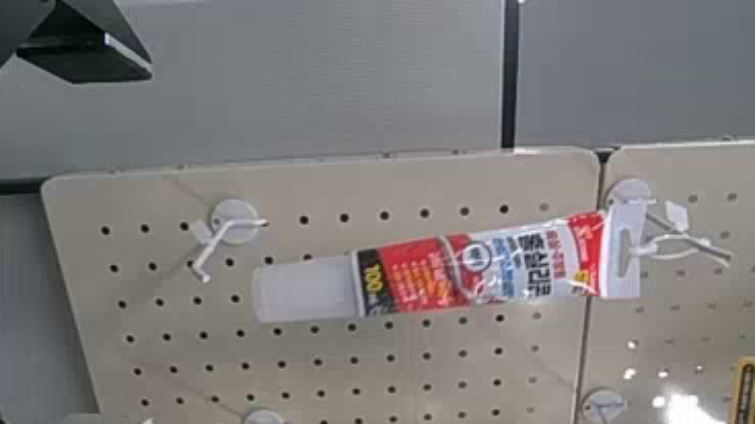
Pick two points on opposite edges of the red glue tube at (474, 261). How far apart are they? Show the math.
Real size ≈ 19.6 cm
Edge pixels: (254, 278), (627, 250)
Size in pixels = √((627 − 254)² + (278 − 250)²) = 374 px
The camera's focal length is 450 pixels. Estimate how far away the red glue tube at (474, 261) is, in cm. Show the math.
Distance = focal length × real size / size in pixels = 450 × 19.6 / 374 = 23.6 cm
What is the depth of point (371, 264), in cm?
21.8
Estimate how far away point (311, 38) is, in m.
0.31
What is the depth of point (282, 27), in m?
0.31
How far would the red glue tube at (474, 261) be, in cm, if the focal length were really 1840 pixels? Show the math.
Distance = focal length × real size / size in pixels = 1840 × 19.6 / 374 = 96.4 cm
